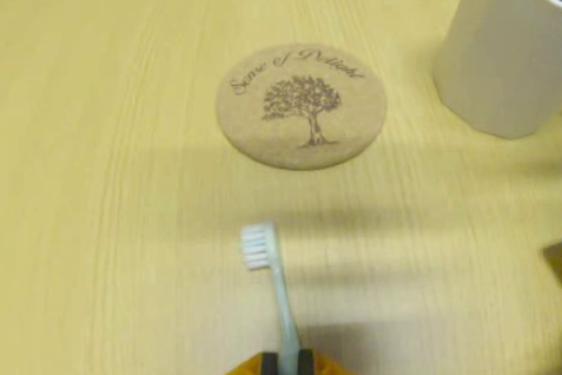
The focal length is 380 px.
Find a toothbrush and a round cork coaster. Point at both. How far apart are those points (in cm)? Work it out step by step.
Toothbrush: pixel (258, 236), depth: about 16.7 cm
Round cork coaster: pixel (301, 103), depth: about 19.3 cm
Offset across the image: about 8.0 cm
Depth offset = 19.3 - 16.7 = 2.6 cm
Distance = sqrt(offset across the image^2 + depth offset^2) = sqrt(8.0^2 + 2.6^2) = 8.4 cm
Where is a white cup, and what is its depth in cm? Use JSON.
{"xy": [541, 24], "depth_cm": 10.8}
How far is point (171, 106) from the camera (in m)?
0.197
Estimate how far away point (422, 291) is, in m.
0.161
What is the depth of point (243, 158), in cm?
18.6
